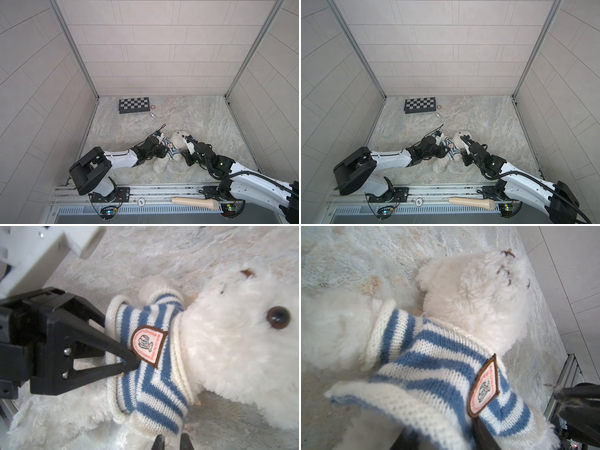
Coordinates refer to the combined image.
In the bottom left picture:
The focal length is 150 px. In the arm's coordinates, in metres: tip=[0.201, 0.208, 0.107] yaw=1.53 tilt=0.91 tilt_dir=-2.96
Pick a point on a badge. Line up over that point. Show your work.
Badge: at (147, 345)
Spot straight below the gripper: (176, 439)
Error right in the image ≈ -0.022 m
Error up in the image ≈ 0.073 m
Image right, in the arm's axes = (cos(yaw), sin(yaw)) = (cos(1.53), sin(1.53)) = (0.041, 0.999)
Image up, in the arm's axes = (-sin(yaw), cos(yaw)) = (-0.999, 0.041)
Move = error right × image right + error up × image up = -0.022 × (0.041, 0.999) + 0.073 × (-0.999, 0.041) = (-0.074, -0.019) m
Goal = tip + move = (0.201, 0.208) + (-0.074, -0.019) = (0.127, 0.189) m
Length of the move = √((-0.074)² + (-0.019)²) = 0.076 m
Lined up before moving (within 0.02 m)? 0.076 ≥ 0.02, so no
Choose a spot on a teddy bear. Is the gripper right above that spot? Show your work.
Teddy bear: at (263, 352)
Spot straight below the gripper: (176, 439)
Error right in the image ≈ 0.069 m
Error up in the image ≈ 0.054 m
Image right, in the arm's axes = (cos(yaw), sin(yaw)) = (cos(1.53), sin(1.53)) = (0.041, 0.999)
Image up, in the arm's axes = (-sin(yaw), cos(yaw)) = (-0.999, 0.041)
Move = error right × image right + error up × image up = 0.069 × (0.041, 0.999) + 0.054 × (-0.999, 0.041) = (-0.051, 0.071) m
Goal = tip + move = (0.201, 0.208) + (-0.051, 0.071) = (0.150, 0.279) m
Length of the move = √((-0.051)² + 0.071²) = 0.087 m
Lined up (within 0.02 m)? 0.087 ≥ 0.02, so no
